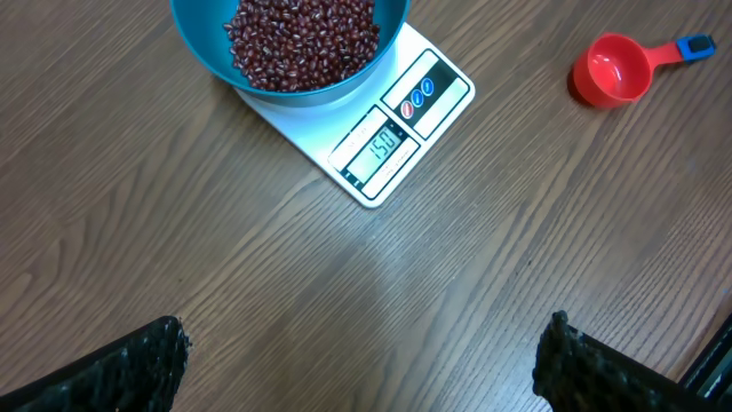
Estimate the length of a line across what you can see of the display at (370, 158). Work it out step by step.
True size ≈ 5.2 cm
Edge pixels: (354, 176), (393, 133)
Size in the image = √((393 − 354)² + (176 − 133)²) = 58 px
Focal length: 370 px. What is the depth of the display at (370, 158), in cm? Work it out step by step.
Depth = focal length × true size / size in the image = 370 × 5.2 / 58 = 33.2 cm
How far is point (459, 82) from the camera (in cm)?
34.0
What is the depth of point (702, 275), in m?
0.34
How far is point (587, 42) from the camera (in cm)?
36.7
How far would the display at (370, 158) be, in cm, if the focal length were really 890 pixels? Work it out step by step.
Depth = focal length × true size / size in the image = 890 × 5.2 / 58 = 79.8 cm
